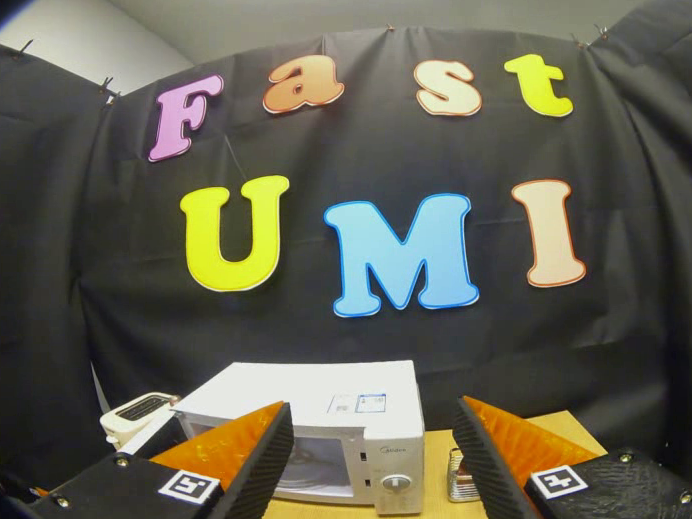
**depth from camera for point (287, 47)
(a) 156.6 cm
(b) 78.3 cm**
b

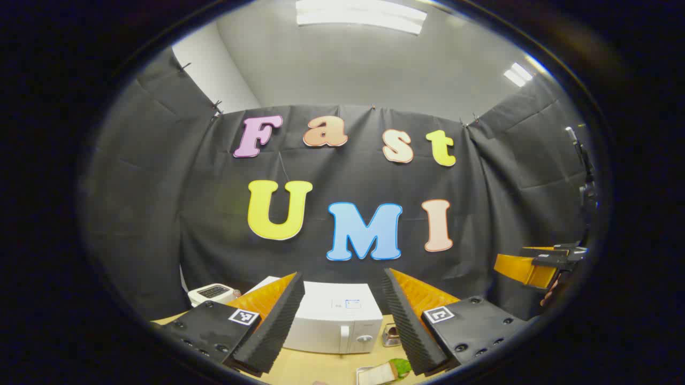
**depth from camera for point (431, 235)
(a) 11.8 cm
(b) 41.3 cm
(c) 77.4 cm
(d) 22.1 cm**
c

